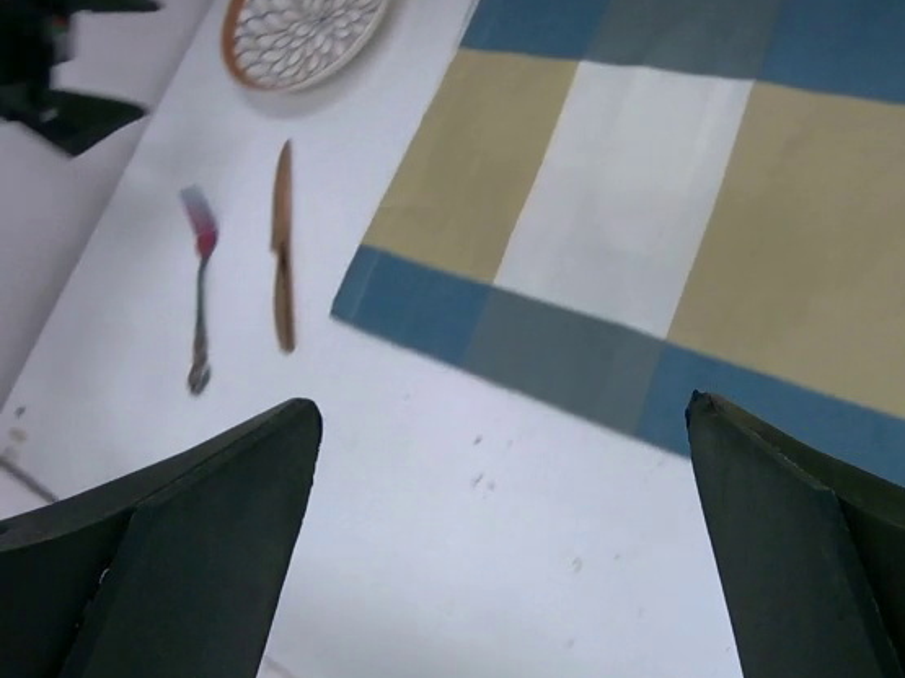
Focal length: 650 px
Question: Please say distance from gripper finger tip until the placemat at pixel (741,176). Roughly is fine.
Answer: Approximately 34cm.

